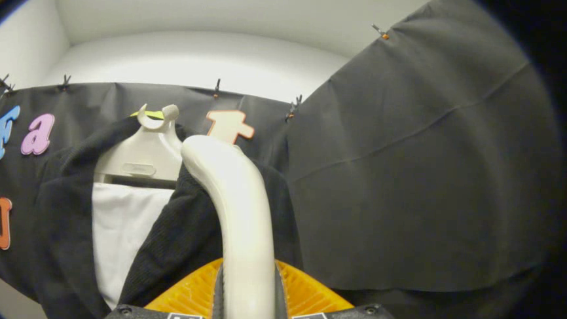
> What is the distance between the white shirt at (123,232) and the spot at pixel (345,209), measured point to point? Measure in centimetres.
around 48 cm
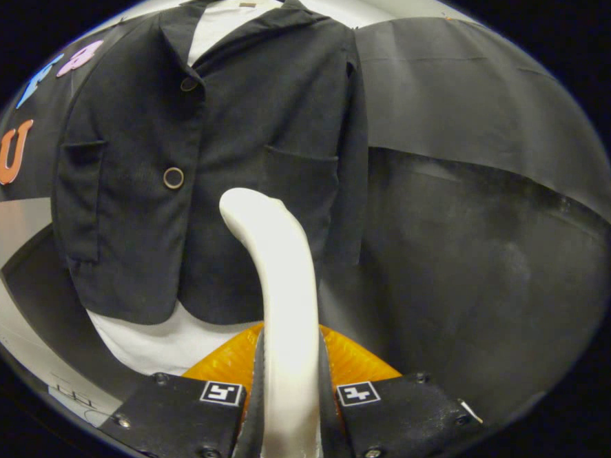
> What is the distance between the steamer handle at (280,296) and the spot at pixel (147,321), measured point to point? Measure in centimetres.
around 22 cm
